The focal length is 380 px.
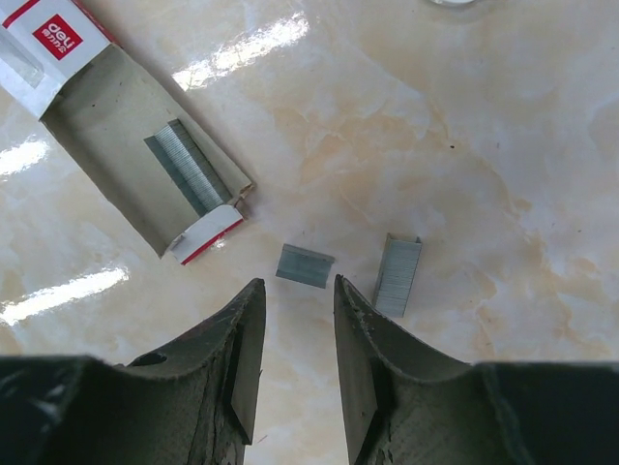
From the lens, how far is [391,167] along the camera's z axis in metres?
0.142

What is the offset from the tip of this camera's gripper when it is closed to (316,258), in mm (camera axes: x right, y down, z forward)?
(7, -11, 9)

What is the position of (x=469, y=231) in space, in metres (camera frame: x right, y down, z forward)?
(0.063, -0.002, 0.149)

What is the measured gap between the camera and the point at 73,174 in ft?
0.496

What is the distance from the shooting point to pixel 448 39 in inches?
4.92

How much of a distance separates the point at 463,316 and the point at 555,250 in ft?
0.147

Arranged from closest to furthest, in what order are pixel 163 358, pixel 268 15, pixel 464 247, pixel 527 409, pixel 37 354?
pixel 527 409
pixel 163 358
pixel 268 15
pixel 464 247
pixel 37 354

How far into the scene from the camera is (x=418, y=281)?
0.521 ft

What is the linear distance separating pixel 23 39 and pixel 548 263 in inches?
7.92

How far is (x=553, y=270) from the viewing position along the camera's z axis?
0.502 feet

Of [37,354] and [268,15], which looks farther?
[37,354]

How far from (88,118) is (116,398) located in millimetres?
137

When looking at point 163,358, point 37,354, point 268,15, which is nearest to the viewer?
point 163,358

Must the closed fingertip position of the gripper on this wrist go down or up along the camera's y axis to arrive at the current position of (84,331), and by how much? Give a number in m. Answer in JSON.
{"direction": "down", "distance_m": 0.026}

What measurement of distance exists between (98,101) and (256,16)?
0.217 feet

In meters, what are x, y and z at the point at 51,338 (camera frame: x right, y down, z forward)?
(-0.126, 0.050, 0.183)

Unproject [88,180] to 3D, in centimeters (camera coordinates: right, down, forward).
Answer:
(-8.9, -2.2, 15.2)

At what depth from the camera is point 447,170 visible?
0.463ft

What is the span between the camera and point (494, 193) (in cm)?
14.3

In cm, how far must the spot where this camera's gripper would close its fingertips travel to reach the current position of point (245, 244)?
3.0

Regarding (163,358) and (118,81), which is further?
(118,81)

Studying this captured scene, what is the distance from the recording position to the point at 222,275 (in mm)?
164

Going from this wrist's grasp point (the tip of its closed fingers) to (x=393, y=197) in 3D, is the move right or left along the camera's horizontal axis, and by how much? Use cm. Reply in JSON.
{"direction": "right", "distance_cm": 3.6}

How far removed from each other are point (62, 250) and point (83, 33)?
9.2cm

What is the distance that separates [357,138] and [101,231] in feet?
0.371

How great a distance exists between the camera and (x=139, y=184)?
0.150 meters

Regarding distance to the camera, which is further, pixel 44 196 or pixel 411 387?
pixel 44 196
